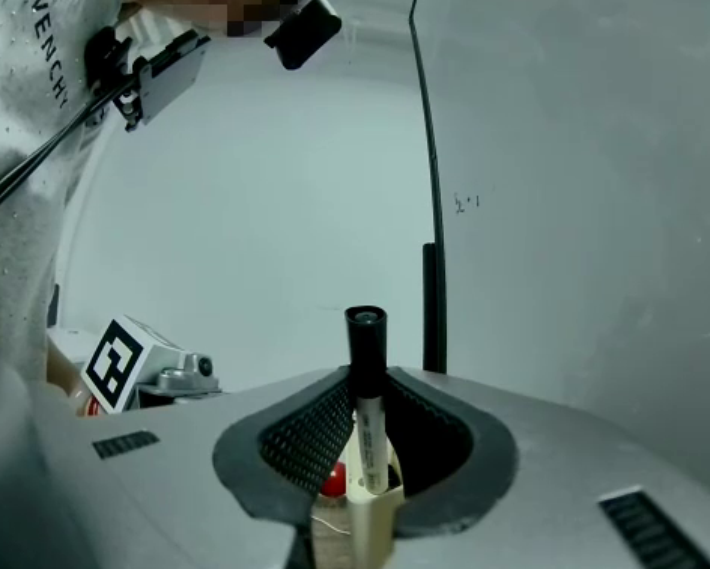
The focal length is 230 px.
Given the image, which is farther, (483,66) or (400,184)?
(400,184)

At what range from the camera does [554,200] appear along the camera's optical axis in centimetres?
10.0

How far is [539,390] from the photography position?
11.1cm

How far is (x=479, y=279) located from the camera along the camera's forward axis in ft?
0.598

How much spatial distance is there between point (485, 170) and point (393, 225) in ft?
4.026

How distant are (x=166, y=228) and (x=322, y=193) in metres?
1.046

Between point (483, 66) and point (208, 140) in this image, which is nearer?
point (483, 66)

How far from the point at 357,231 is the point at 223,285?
0.852 meters

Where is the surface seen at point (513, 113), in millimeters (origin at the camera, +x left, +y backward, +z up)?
(-119, -118, 124)

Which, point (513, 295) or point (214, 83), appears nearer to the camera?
point (513, 295)

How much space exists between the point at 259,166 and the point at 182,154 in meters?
0.618

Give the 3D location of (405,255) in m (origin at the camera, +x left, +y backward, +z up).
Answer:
(-0.307, -1.352, 0.175)

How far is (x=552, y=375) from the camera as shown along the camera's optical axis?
0.103 meters

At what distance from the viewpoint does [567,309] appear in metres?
0.096

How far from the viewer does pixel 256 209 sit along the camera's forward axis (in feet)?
4.147

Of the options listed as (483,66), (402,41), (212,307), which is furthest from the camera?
(402,41)

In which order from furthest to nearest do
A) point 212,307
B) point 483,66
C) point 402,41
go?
point 402,41, point 212,307, point 483,66

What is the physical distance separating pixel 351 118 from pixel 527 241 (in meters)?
1.700

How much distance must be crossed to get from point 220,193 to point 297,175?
0.504 meters

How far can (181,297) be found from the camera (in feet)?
3.950

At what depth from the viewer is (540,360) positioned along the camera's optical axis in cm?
11.3

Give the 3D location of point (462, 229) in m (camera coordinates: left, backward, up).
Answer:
(-0.108, -0.208, 0.053)

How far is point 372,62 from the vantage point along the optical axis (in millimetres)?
1418
